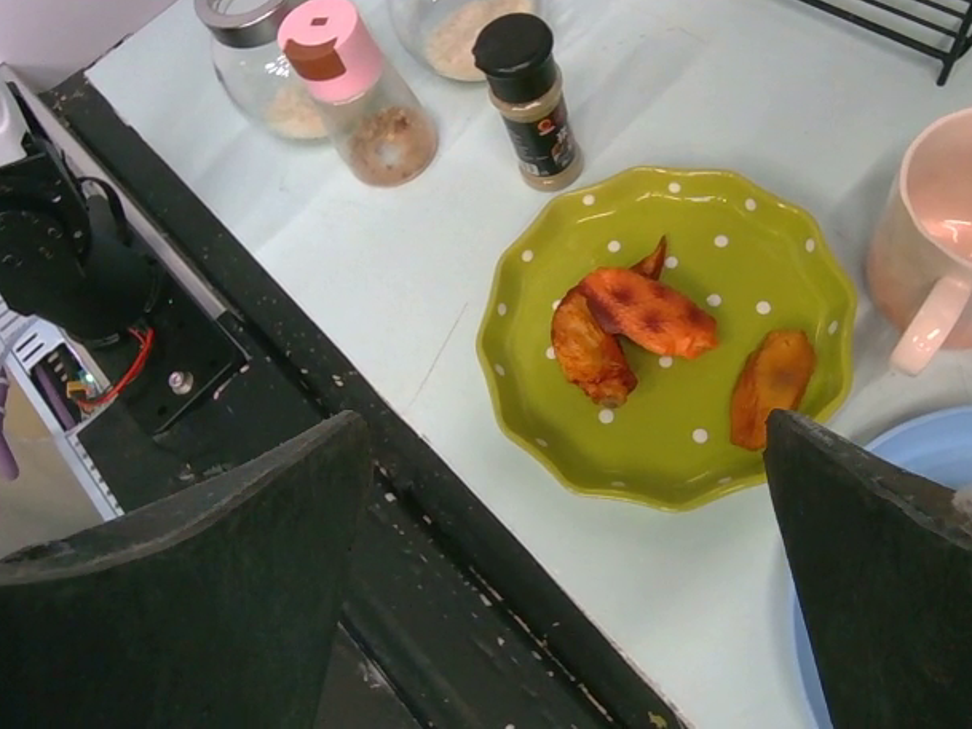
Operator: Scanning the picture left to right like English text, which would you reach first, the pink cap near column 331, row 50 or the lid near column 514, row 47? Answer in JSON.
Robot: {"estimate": "the pink cap"}
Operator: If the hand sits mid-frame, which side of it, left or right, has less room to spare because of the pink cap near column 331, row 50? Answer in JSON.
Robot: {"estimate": "left"}
